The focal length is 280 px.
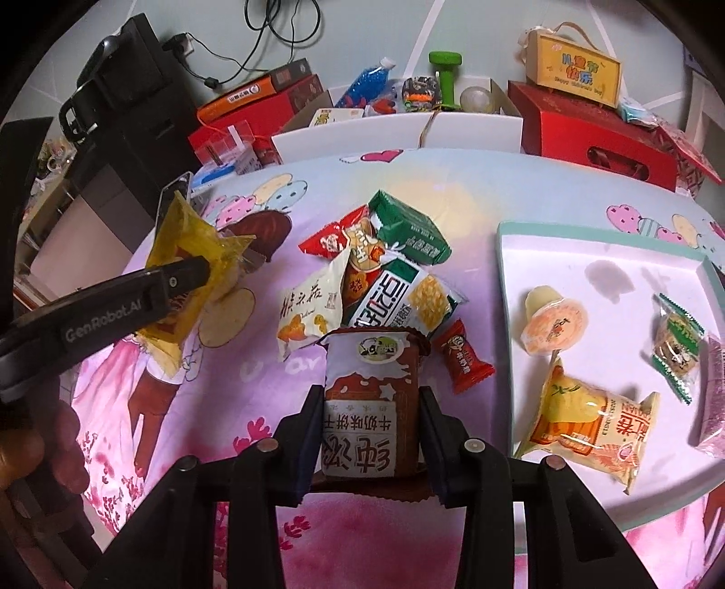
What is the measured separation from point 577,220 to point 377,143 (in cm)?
30.4

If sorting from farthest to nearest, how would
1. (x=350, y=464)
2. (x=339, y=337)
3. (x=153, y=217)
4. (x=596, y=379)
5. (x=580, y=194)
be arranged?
(x=153, y=217)
(x=580, y=194)
(x=596, y=379)
(x=339, y=337)
(x=350, y=464)

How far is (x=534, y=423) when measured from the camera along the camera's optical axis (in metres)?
0.127

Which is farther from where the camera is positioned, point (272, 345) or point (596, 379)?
point (272, 345)

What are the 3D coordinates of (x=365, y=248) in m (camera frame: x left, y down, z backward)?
(0.001, -0.051, -0.196)

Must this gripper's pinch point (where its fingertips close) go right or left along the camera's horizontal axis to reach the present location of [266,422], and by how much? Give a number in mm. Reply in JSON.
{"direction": "left", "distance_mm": 75}

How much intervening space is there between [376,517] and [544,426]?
11.2 centimetres

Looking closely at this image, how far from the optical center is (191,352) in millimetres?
235

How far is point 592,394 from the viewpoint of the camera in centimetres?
11.2

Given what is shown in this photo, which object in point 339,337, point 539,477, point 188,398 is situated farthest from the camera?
point 188,398

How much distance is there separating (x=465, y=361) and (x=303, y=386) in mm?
113

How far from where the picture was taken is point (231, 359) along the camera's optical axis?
0.721 ft

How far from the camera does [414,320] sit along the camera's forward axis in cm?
17.3

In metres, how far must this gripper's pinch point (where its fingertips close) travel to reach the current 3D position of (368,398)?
0.025

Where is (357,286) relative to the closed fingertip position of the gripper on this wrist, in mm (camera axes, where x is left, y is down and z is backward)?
(8, -59, -58)

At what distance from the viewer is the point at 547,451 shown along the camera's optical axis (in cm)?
12.4

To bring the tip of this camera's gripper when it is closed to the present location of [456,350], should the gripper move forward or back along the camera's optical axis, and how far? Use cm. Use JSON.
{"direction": "forward", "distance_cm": 3.7}

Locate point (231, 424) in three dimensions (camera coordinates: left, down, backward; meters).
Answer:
(0.107, 0.083, -0.190)

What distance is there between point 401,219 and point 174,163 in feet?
2.224

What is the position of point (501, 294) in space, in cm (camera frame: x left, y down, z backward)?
(-10.3, -1.9, -19.6)

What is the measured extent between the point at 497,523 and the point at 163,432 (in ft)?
0.910

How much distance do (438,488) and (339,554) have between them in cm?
11.9

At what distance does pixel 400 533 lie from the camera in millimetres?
131

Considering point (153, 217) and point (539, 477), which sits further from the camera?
point (153, 217)

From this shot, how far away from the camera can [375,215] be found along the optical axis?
198mm

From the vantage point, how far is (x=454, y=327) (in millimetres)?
177

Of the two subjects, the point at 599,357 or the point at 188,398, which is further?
the point at 188,398
